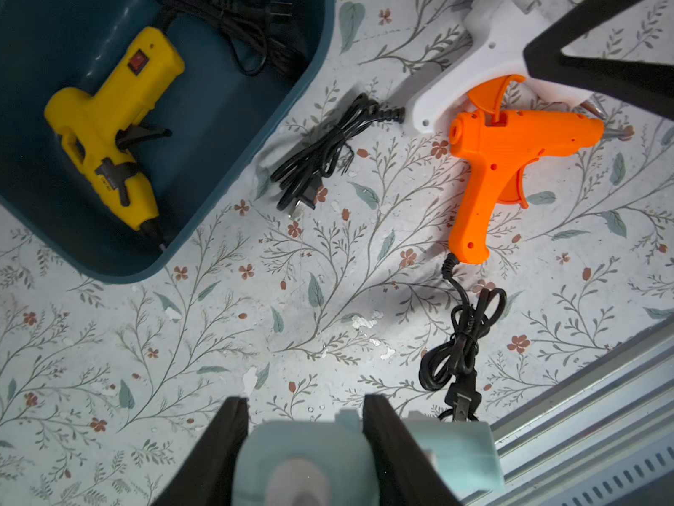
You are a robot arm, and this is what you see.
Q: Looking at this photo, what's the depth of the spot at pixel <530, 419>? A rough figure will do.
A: 296 mm.
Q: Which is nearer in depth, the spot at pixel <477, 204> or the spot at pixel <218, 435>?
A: The spot at pixel <218, 435>.
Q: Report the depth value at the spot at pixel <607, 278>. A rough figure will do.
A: 268 mm.
